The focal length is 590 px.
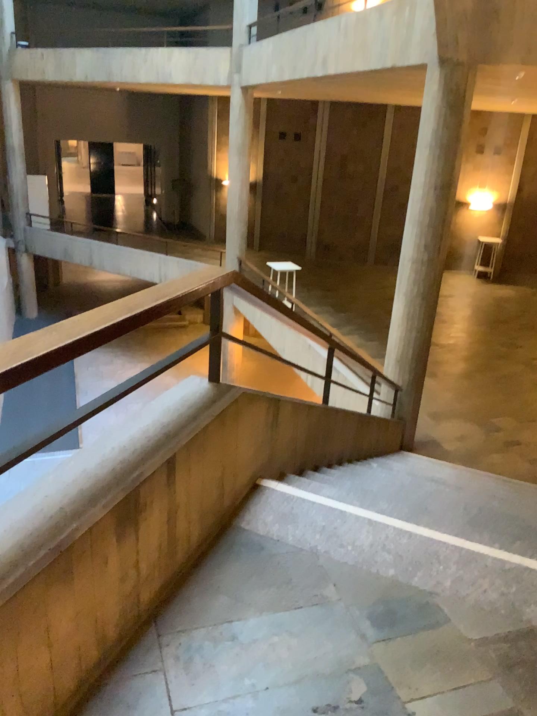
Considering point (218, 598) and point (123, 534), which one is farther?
point (218, 598)

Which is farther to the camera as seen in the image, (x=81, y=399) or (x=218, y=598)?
(x=218, y=598)

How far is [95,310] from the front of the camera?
1.52 m

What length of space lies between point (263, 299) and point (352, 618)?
1344 mm

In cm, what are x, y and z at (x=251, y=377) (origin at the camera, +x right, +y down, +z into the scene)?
(-7, 12, 266)

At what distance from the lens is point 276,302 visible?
8.67 ft

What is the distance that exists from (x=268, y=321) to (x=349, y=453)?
1342mm

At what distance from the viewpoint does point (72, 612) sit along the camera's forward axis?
146 centimetres

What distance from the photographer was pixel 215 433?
2080 mm

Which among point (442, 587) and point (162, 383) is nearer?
point (442, 587)

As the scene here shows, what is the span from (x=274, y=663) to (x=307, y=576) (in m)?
0.39

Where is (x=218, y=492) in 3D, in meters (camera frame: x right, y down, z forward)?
(-0.18, 0.53, 2.20)

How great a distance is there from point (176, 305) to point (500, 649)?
1.43 metres

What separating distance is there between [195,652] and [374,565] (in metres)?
0.72

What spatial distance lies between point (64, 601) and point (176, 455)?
1.71 ft

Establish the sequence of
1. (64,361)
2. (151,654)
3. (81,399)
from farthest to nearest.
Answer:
1. (151,654)
2. (81,399)
3. (64,361)

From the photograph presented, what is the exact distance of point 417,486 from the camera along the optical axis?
131 inches

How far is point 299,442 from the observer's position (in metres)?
3.15

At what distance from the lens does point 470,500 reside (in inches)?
129

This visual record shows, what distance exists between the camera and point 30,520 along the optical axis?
143 centimetres

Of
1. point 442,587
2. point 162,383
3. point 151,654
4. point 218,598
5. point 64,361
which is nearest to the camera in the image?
point 64,361

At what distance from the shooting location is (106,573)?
1.58 meters

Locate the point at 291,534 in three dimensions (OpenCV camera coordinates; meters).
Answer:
(0.09, 0.69, 2.23)
